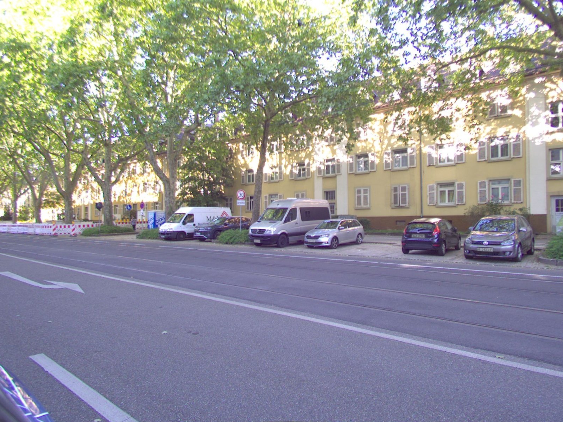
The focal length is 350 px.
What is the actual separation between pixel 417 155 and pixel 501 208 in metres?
6.99

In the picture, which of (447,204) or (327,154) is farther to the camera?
(327,154)

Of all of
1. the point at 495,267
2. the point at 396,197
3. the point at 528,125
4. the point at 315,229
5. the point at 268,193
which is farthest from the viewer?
the point at 268,193

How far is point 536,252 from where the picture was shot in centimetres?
1396

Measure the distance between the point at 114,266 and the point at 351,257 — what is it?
27.2 ft

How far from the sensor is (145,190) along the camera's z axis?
2085 inches

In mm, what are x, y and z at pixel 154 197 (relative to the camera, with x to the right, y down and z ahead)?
(-18023, -1927, 50598)

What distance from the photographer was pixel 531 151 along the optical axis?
2207cm

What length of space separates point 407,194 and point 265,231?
47.7 ft

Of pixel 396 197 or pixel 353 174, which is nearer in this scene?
pixel 396 197

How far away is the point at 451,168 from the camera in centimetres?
2539

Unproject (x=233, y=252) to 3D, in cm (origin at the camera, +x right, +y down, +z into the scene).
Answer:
(-220, 183, 1612)

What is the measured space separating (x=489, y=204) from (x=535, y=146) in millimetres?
4393

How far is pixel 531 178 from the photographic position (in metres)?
22.1

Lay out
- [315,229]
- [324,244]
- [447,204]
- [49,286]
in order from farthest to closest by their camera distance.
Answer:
[447,204] → [315,229] → [324,244] → [49,286]

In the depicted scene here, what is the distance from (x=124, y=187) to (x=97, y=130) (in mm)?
25299

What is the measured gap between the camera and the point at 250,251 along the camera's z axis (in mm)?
17044

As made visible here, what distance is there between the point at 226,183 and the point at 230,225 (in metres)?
13.3

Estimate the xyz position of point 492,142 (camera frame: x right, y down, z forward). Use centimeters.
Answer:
(1472, -467, 2406)

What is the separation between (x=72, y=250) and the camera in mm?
17608

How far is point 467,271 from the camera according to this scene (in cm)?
901

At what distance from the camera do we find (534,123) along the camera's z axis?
22.0m

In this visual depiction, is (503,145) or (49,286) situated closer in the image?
(49,286)
